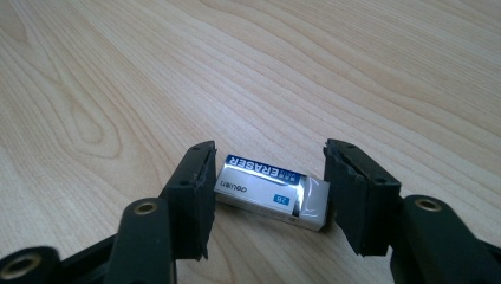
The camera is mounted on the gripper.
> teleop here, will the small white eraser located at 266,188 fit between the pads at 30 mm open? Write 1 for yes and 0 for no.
1
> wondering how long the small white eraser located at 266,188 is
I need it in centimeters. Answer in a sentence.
Based on the photo, the length of the small white eraser located at 266,188 is estimated at 4 cm.
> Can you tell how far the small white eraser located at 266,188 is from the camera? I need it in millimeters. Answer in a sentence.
The camera sees the small white eraser located at 266,188 at a depth of 83 mm.
